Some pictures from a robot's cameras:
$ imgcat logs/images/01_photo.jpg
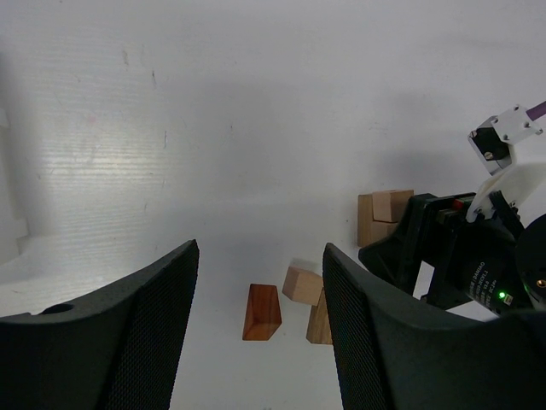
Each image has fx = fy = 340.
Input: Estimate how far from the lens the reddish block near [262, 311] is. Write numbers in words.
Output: thirty-three centimetres
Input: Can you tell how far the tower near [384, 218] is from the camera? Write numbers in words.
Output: thirty-four centimetres
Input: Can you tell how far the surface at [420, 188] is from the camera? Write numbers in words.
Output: forty-one centimetres
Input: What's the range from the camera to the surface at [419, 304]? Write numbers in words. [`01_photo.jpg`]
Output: eight centimetres
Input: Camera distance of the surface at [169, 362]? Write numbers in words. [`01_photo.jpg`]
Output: eleven centimetres
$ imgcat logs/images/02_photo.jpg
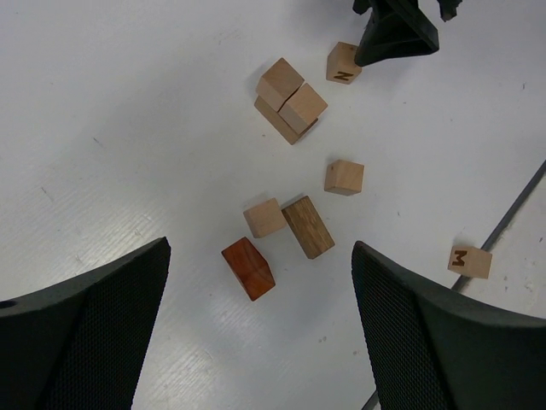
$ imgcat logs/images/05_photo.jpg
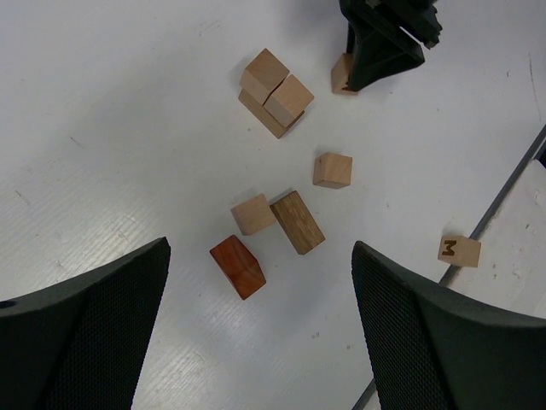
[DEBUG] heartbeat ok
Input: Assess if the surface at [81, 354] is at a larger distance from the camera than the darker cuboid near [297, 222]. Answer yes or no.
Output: no
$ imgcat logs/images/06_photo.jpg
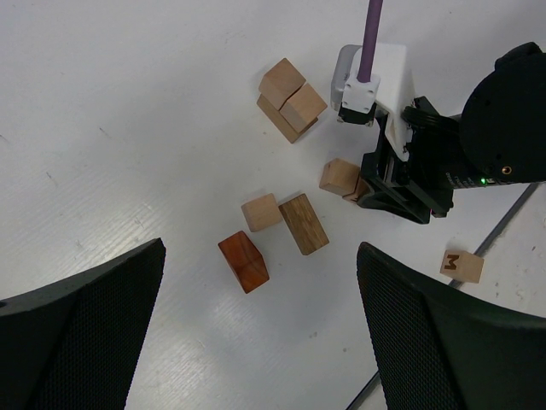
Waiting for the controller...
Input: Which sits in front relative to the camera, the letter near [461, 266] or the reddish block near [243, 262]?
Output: the reddish block
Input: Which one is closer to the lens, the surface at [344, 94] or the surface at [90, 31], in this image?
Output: the surface at [344, 94]
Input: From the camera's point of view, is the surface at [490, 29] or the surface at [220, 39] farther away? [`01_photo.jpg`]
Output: the surface at [490, 29]
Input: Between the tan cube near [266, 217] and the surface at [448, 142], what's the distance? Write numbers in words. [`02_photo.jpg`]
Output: twenty-six centimetres
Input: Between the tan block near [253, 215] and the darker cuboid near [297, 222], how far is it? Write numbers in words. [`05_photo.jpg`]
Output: five centimetres
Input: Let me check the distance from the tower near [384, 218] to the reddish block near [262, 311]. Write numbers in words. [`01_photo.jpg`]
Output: sixteen centimetres
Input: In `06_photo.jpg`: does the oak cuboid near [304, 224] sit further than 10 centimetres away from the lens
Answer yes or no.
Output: yes
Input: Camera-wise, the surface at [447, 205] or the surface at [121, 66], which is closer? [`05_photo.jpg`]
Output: the surface at [121, 66]
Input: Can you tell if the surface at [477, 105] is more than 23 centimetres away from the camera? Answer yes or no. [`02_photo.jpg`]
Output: yes
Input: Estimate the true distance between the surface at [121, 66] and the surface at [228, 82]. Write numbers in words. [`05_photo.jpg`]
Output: ten centimetres
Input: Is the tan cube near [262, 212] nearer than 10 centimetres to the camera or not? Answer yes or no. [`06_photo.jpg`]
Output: no
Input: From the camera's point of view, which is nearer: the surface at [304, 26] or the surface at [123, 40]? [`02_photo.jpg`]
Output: the surface at [123, 40]
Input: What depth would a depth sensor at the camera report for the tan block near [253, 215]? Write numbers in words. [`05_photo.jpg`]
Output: thirty-one centimetres
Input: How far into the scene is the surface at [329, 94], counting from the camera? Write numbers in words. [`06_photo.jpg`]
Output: thirty-nine centimetres
